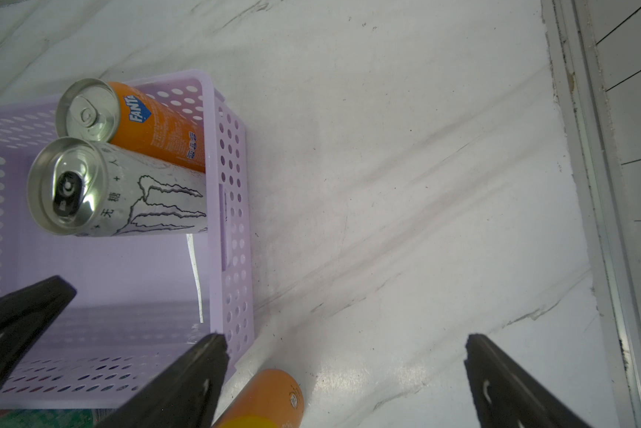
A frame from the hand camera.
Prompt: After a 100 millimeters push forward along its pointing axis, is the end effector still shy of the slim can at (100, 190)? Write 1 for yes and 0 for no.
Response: 0

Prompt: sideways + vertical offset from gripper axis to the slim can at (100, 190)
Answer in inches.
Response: The sideways and vertical offset from the gripper's axis to the slim can at (100, 190) is 5.7 inches to the left and 1.2 inches up.

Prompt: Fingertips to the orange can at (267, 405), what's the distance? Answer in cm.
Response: I'd put it at 16.7 centimeters.

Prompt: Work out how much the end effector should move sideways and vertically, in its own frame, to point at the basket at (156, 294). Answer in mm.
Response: To center the basket at (156, 294) on the tool axis, the gripper moves 222 millimeters to the left and 127 millimeters down.

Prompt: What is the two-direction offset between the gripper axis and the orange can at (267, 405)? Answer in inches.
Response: You'd move 2.6 inches to the left and 5.7 inches down.

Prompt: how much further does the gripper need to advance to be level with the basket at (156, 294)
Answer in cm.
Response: Close to 15.2 centimeters.

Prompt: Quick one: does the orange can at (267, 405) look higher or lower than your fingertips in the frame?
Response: In the frame, the orange can at (267, 405) appears lower than the fingertips.

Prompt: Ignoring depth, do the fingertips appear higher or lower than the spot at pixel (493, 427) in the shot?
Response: The fingertips are higher in the shot.

